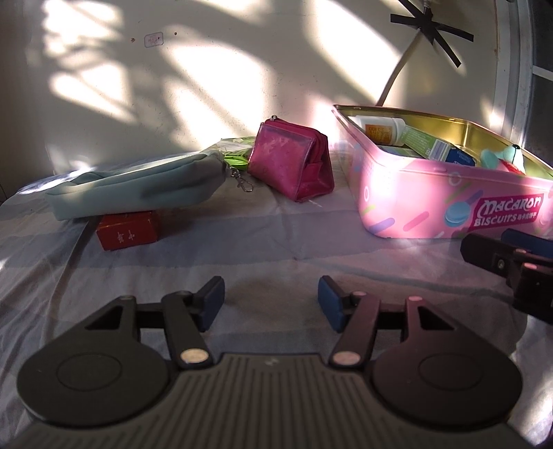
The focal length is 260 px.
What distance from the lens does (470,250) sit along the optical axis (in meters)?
0.124

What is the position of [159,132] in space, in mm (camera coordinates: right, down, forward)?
(-203, -165, 422)

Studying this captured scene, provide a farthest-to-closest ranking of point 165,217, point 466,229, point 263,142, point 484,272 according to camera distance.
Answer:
point 263,142
point 165,217
point 466,229
point 484,272

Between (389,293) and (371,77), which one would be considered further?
(371,77)

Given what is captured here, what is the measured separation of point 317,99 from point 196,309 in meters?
0.421

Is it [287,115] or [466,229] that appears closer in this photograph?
[466,229]

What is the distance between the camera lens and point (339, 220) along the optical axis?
229 mm

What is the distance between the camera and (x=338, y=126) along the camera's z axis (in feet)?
1.108

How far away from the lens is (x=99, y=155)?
1.402 ft

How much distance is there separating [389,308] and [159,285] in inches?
6.02

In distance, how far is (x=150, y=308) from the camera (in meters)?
0.090

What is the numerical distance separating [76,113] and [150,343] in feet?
1.582

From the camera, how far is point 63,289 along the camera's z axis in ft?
0.541

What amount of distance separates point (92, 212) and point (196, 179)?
0.383 feet

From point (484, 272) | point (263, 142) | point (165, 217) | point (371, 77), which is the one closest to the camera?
point (484, 272)

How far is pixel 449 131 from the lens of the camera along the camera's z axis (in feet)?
1.349

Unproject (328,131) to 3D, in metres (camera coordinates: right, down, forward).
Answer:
(0.108, -0.168, 0.451)

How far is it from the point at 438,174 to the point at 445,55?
0.438 m

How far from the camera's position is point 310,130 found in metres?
0.235

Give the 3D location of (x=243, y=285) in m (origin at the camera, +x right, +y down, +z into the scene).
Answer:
(-0.019, 0.043, 0.172)

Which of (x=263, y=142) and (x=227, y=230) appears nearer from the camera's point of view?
(x=227, y=230)

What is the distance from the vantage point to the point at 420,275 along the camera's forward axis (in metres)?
0.165

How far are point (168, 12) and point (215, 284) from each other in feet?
1.433
